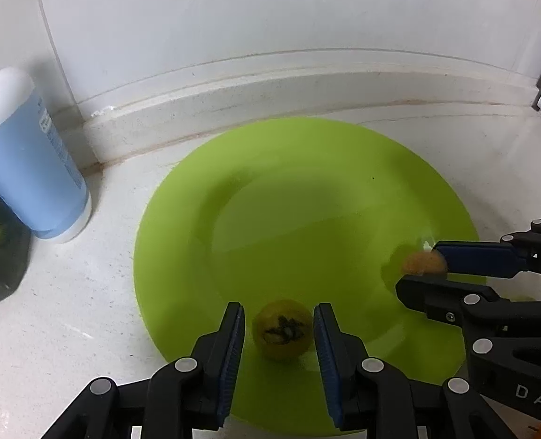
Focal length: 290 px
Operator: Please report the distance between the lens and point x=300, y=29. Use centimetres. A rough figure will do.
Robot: 21
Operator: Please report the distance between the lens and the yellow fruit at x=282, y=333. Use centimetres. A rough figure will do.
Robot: 12
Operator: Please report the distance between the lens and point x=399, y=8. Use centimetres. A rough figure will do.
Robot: 21
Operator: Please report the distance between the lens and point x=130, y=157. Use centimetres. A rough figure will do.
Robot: 24
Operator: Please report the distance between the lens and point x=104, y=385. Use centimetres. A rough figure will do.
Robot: 6
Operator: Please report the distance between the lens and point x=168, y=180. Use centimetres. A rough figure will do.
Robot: 19
